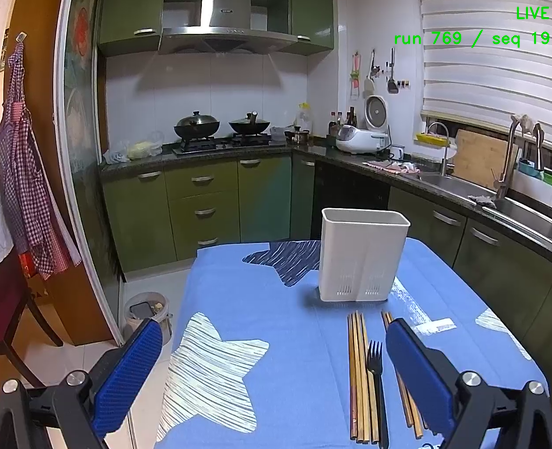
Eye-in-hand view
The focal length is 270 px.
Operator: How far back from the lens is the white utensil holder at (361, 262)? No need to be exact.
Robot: 43 cm.
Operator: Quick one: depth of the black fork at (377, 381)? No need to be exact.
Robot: 30 cm.
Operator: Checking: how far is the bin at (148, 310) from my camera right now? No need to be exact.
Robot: 123 cm.
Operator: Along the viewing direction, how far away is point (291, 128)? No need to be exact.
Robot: 212 cm.
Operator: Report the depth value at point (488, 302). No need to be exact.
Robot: 73 cm.
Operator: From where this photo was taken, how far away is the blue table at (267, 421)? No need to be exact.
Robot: 26 cm.
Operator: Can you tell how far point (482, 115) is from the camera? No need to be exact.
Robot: 110 cm.
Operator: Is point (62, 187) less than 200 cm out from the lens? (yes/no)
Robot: Yes.
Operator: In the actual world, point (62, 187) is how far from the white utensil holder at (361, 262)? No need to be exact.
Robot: 107 cm.
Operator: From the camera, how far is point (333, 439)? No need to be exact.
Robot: 23 cm.
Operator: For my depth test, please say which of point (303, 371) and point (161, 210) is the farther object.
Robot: Point (161, 210).
